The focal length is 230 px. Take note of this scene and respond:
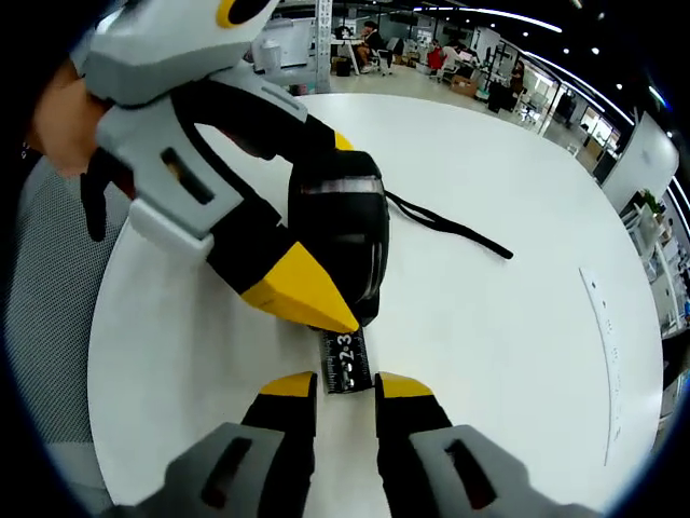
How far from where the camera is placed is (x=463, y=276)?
0.162 m

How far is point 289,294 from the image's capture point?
71 mm

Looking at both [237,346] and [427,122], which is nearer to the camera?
[237,346]

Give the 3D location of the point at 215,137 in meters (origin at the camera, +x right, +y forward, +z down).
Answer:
(-0.208, 0.268, -0.200)

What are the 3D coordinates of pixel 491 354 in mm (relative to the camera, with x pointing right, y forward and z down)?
(101, 130, 62)

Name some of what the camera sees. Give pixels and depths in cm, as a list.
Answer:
- blade [346,363]: 11.8 cm

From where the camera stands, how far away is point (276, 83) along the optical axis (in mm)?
640

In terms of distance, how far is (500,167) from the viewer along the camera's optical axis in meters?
0.260

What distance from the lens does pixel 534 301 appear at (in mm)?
152

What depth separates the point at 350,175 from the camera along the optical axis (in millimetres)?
90

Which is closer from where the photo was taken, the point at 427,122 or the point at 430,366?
the point at 430,366

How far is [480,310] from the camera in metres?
0.148

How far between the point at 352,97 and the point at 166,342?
0.469 metres

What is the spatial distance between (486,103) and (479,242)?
15.485 ft

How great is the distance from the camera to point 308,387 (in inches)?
3.40

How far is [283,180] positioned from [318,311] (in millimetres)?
173

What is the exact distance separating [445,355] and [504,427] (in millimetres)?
77

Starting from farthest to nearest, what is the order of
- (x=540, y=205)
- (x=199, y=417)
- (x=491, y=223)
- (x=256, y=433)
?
(x=540, y=205) > (x=491, y=223) > (x=199, y=417) > (x=256, y=433)
